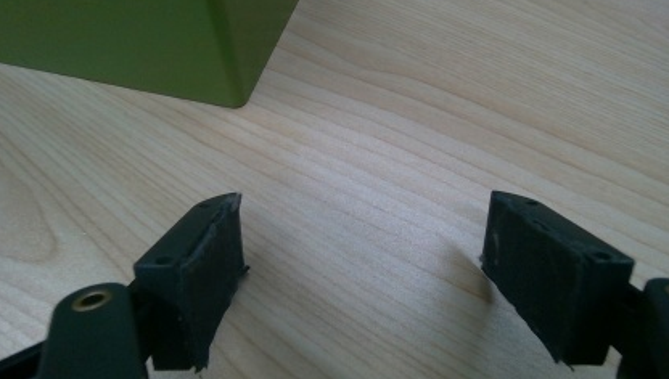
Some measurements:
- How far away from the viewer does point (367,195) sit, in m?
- Approximately 0.151 metres.
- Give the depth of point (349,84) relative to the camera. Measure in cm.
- Approximately 18.3 centimetres.
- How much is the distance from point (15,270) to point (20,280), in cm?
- Approximately 0.5 centimetres.
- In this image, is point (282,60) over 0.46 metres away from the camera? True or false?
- False.
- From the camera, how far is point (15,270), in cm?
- Approximately 12.9 centimetres.
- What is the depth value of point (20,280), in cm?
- Approximately 12.8 centimetres.
